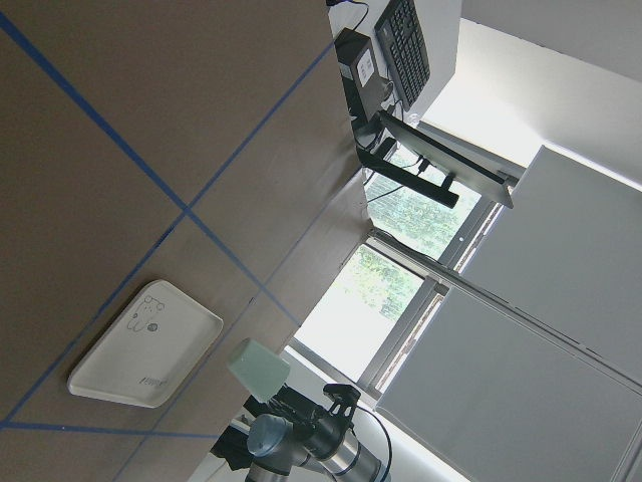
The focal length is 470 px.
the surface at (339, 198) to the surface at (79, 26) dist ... 80.0 centimetres.
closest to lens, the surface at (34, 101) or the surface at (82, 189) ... The surface at (34, 101).
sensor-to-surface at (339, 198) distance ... 120.5 centimetres.
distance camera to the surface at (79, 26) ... 46.7 centimetres.
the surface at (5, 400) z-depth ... 63.8 centimetres.
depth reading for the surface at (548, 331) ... 131.6 centimetres.
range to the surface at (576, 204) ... 263.3 centimetres.
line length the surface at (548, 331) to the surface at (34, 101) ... 132.0 centimetres.
